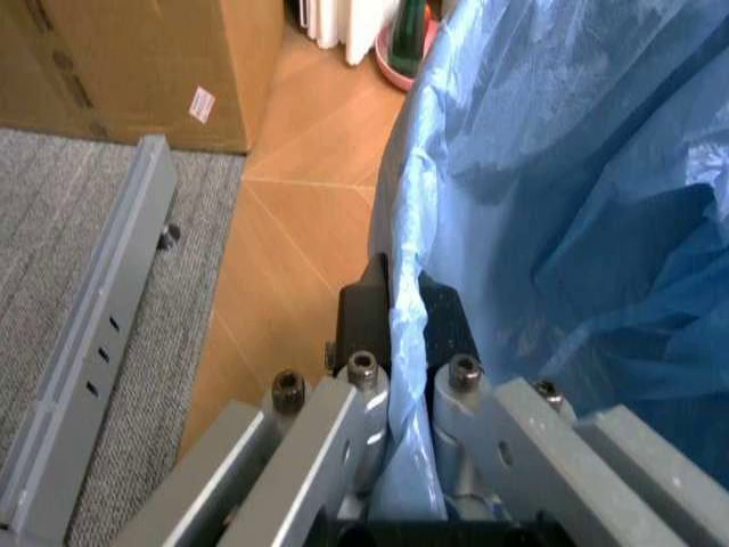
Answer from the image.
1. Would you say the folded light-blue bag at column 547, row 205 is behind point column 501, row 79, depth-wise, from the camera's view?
Yes
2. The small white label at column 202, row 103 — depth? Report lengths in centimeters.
I'd estimate 60.0 centimeters.
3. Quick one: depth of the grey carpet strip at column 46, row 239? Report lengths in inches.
Roughly 22.0 inches from the viewpoint.
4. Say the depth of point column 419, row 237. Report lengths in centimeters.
I'd say 10.3 centimeters.
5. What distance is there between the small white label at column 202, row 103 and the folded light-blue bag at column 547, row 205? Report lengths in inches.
It's about 22.4 inches.
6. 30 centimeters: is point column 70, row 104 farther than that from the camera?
Yes
